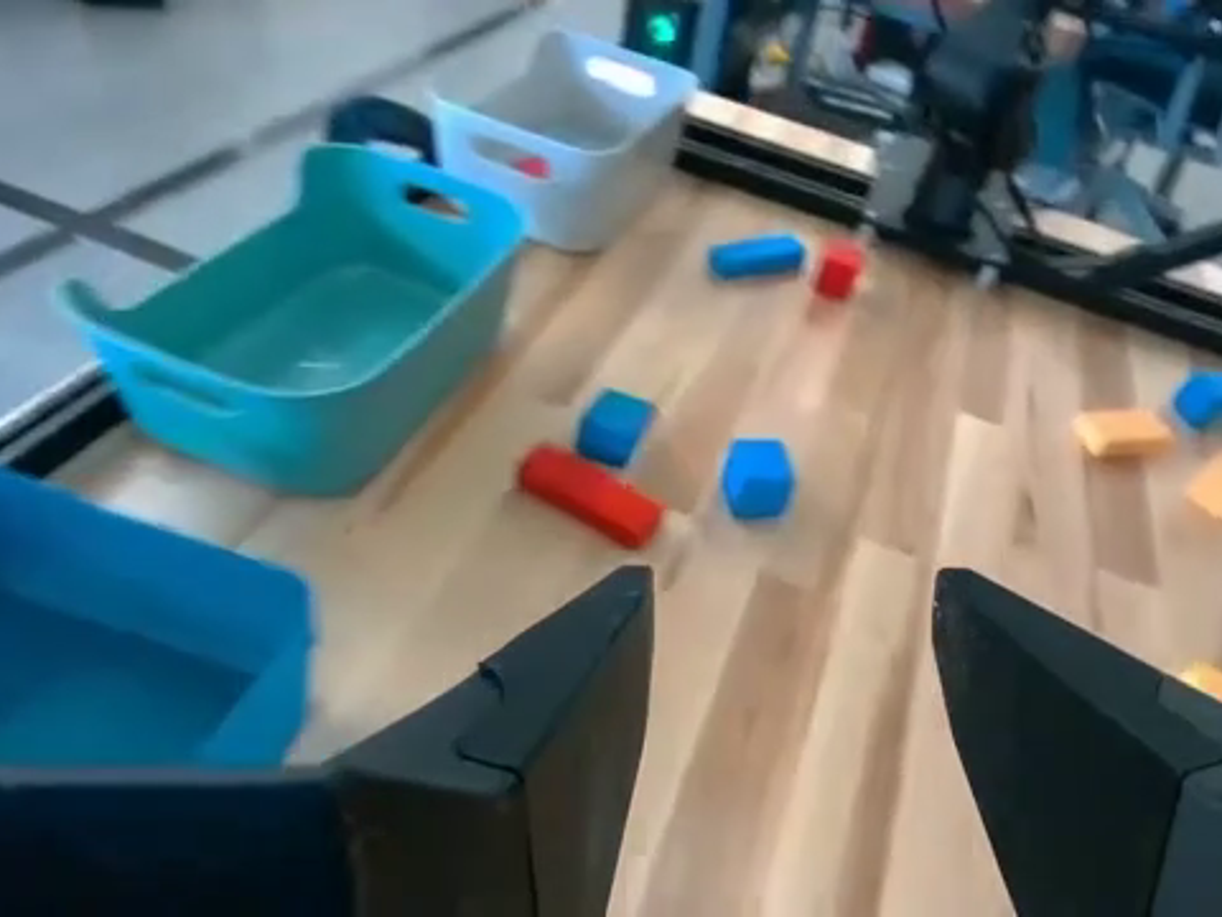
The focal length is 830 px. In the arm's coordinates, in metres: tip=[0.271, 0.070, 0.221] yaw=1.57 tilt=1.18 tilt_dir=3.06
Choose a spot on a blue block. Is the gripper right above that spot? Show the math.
Blue block: pixel (617, 419)
Going straight down, the gripper lands: below the image
Gap right in the image ≈ -0.034 m
Gap up in the image ≈ 0.277 m
Image right, in the arm's axes = (cos(yaw), sin(yaw)) = (cos(1.57), sin(1.57)) = (0.001, 1.000)
Image up, in the arm's axes = (-sin(yaw), cos(yaw)) = (-1.000, 0.001)
Move = gap right * image right + gap up * image up = -0.034 * (0.001, 1.000) + 0.277 * (-1.000, 0.001) = (-0.277, -0.034) m
Target = tip + move = (0.271, 0.070) + (-0.277, -0.034) = (-0.006, 0.036) m
Distance to move = sqrt((-0.277)^2 + (-0.034)^2) = 0.279 m
Lined up (within 0.02 m)? 0.279 >= 0.02, so no
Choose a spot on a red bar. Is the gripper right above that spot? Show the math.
Red bar: pixel (571, 485)
Going straight down, the gripper lands: below the image
Gap right in the image ≈ -0.051 m
Gap up in the image ≈ 0.229 m
Image right, in the arm's axes = (cos(yaw), sin(yaw)) = (cos(1.57), sin(1.57)) = (0.001, 1.000)
Image up, in the arm's axes = (-sin(yaw), cos(yaw)) = (-1.000, 0.001)
Move = gap right * image right + gap up * image up = -0.051 * (0.001, 1.000) + 0.229 * (-1.000, 0.001) = (-0.229, -0.051) m
Target = tip + move = (0.271, 0.070) + (-0.229, -0.051) = (0.042, 0.019) m
Distance to move = sqrt((-0.229)^2 + (-0.051)^2) = 0.235 m
Lined up (within 0.02 m)? 0.235 >= 0.02, so no
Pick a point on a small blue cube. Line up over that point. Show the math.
Small blue cube: pixel (759, 472)
Going straight down, the gripper lands: below the image
Gap right in the image ≈ 0.042 m
Gap up in the image ≈ 0.242 m
Image right, in the arm's axes = (cos(yaw), sin(yaw)) = (cos(1.57), sin(1.57)) = (0.001, 1.000)
Image up, in the arm's axes = (-sin(yaw), cos(yaw)) = (-1.000, 0.001)
Move = gap right * image right + gap up * image up = 0.042 * (0.001, 1.000) + 0.242 * (-1.000, 0.001) = (-0.242, 0.042) m
Target = tip + move = (0.271, 0.070) + (-0.242, 0.042) = (0.029, 0.112) m
Distance to move = sqrt((-0.242)^2 + 0.042^2) = 0.246 m
Lined up before moving (within 0.02 m)? 0.246 >= 0.02, so no
